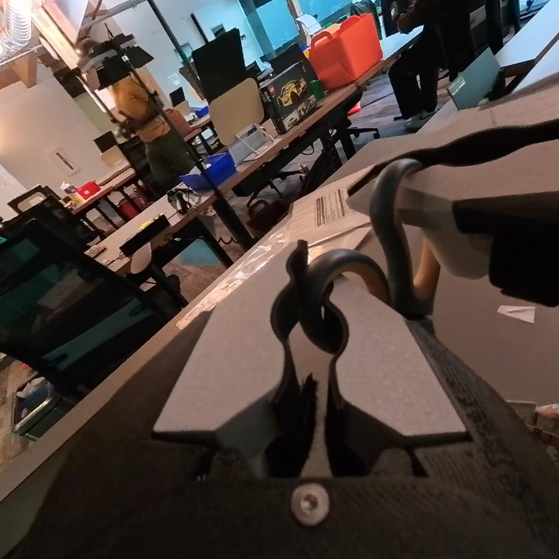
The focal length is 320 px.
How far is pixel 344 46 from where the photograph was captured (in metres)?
1.98

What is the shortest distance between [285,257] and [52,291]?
1190 millimetres

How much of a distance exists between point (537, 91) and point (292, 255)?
117 millimetres

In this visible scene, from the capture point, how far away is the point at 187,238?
1.70 metres

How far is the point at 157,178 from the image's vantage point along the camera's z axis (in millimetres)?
2568

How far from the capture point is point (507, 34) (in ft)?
6.77

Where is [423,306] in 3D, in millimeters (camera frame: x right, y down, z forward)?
(71, 13, 147)

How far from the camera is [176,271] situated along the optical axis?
3104 millimetres

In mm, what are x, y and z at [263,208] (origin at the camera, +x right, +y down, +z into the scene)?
(-98, -515, 2382)

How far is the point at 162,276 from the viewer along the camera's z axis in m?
1.37

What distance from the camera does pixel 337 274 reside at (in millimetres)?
115

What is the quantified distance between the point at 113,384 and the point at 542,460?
1.877 ft

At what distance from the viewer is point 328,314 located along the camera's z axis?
0.10m

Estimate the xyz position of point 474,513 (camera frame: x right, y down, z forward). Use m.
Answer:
(0.030, 0.036, 0.045)

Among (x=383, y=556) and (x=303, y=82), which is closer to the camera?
(x=383, y=556)

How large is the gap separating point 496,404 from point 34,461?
0.60 meters

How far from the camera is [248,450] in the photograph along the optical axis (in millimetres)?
67

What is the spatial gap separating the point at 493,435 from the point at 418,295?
0.09 meters

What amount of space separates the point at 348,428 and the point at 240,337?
0.04m

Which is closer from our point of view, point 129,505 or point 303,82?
point 129,505
